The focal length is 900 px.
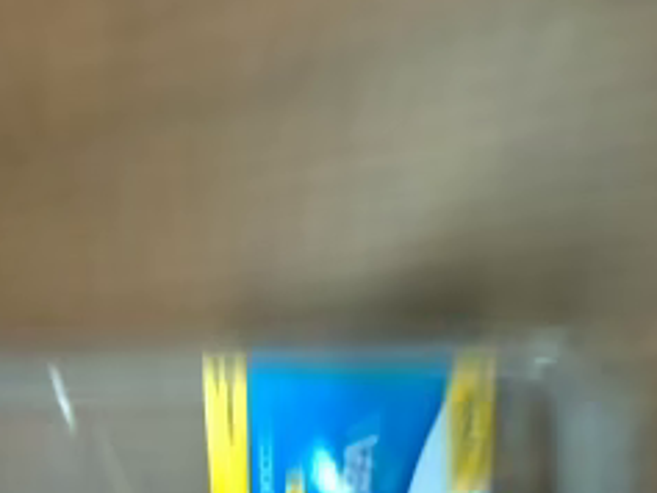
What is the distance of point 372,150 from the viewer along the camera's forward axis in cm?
28.8

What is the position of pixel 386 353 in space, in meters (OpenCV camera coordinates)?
(0.019, 0.034, 0.287)

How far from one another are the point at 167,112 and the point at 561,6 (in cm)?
13.0

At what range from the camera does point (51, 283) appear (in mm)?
304

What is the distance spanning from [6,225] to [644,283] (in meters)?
0.21

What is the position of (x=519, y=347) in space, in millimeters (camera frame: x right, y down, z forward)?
(61, 32, 281)

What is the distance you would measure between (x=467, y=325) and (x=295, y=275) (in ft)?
0.19

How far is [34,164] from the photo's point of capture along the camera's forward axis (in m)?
0.30

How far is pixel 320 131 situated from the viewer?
0.954 ft

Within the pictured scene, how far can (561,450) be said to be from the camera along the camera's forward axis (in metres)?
0.28

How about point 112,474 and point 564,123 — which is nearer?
point 564,123

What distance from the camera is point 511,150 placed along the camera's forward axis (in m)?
0.28

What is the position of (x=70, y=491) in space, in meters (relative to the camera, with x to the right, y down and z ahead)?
(-0.084, 0.081, 0.302)

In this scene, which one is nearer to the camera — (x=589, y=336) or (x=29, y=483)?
(x=589, y=336)

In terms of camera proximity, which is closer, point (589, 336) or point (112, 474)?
point (589, 336)

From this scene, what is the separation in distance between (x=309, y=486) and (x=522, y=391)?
8.0cm

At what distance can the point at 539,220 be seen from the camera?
280 mm

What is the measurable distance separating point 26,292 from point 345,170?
0.11 meters

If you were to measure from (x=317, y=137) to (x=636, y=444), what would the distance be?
0.14 m

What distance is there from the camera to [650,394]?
275 mm

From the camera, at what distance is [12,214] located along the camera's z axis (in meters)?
0.31
